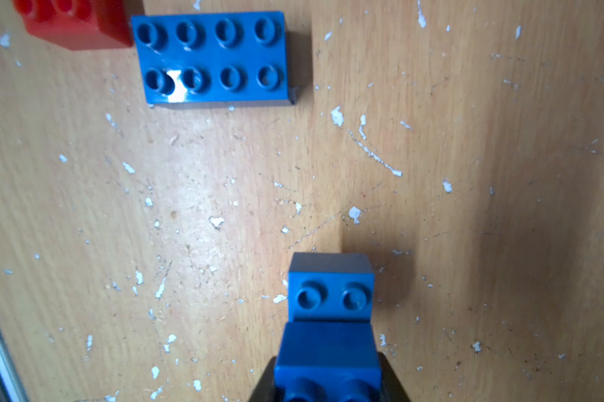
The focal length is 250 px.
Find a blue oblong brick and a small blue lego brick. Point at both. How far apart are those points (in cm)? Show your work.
Blue oblong brick: at (332, 299), depth ~ 9.2 cm
Small blue lego brick: at (328, 353), depth ~ 7.8 cm
Offset across the image ~ 1.2 cm
Depth offset = 9.2 - 7.8 = 1.4 cm
Total distance = sqrt(offset across the image**2 + depth offset**2) = sqrt(1.2**2 + 1.4**2) = 1.8 cm
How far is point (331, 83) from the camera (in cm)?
12.6
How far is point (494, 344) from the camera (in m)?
0.165
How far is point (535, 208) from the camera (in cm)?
14.2
